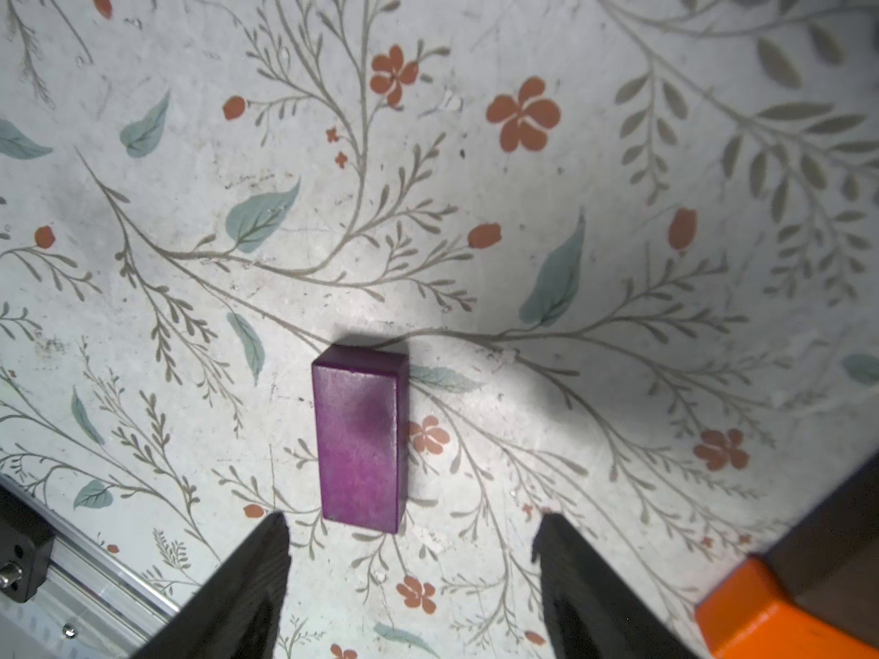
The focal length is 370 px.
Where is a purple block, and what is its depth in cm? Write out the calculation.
Location: (361, 442)
Edges: (359, 527), (361, 346)
Apparent span = √((361 − 359)² + (527 − 346)²) = 181 px
Physical span ≈ 6.0 cm
Distance from the camera = focal length × physical span ÷ apparent span = 370 × 6.0 ÷ 181 = 12.3 cm
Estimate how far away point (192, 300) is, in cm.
13.6
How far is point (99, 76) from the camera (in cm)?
11.8
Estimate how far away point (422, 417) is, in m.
0.13
